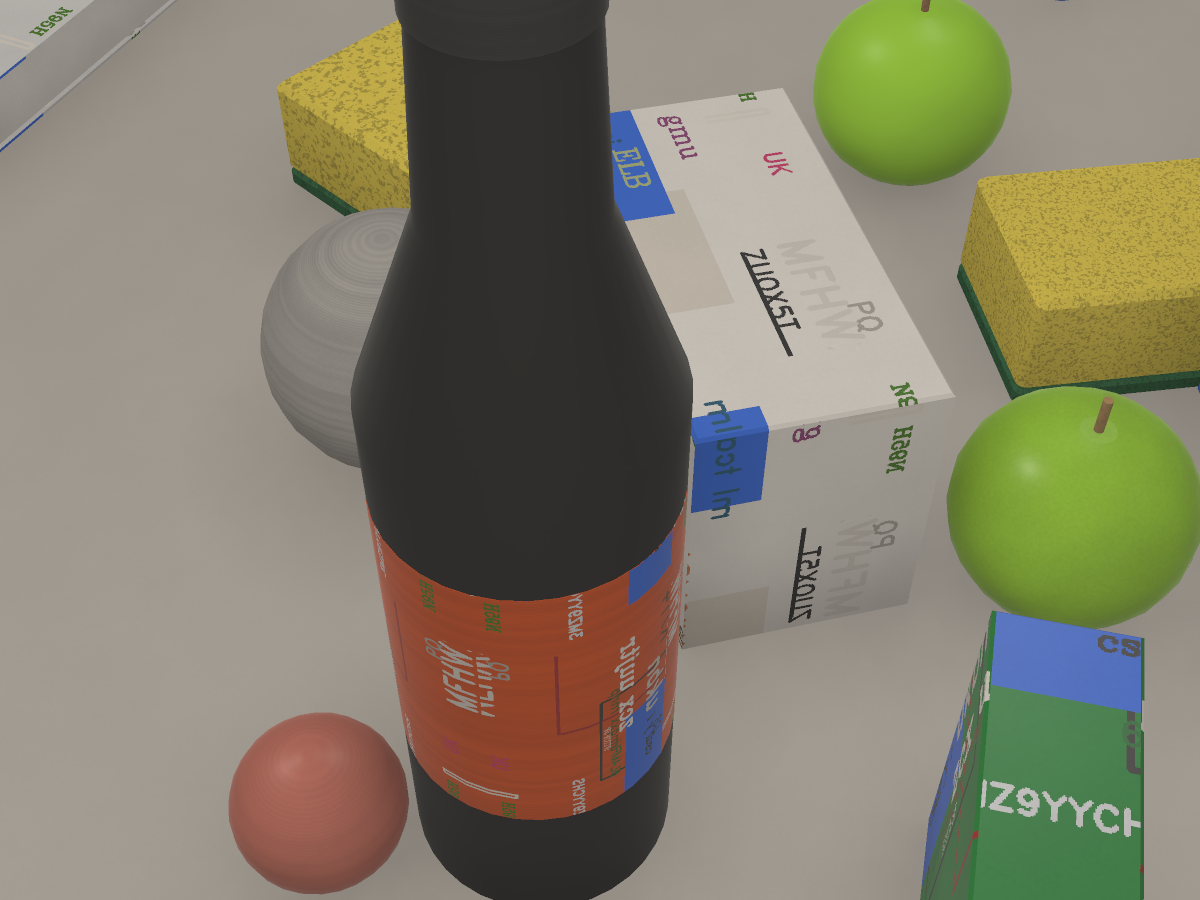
Who is nearer to the camera, the spot at 1114,636 or the spot at 706,219?
spot at 1114,636
Could you estimate how far the box seen at 781,369 is from the camera? I need it in cm. Roughly is fine.
36
Ranking the spot at 507,558 and the ball seen at 318,803 by distance from the camera, which comes out farther?
ball seen at 318,803
Estimate the depth separation of the spot at 742,220 relative to the spot at 496,867. I need it in cm. Roughly is fine.
5
